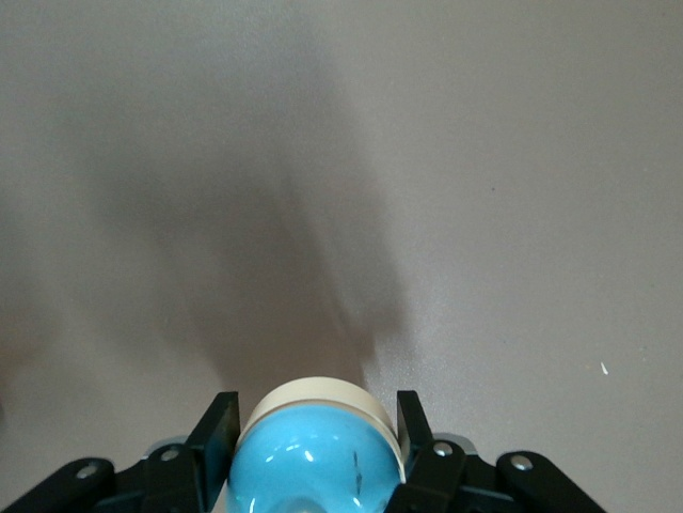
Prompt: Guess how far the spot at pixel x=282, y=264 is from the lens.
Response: 18.5 centimetres.

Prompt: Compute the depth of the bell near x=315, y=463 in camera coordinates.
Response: 12.1 centimetres.

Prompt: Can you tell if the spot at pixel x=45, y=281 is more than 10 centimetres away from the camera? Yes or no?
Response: Yes.

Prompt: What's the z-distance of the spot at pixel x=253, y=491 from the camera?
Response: 12.1 centimetres.

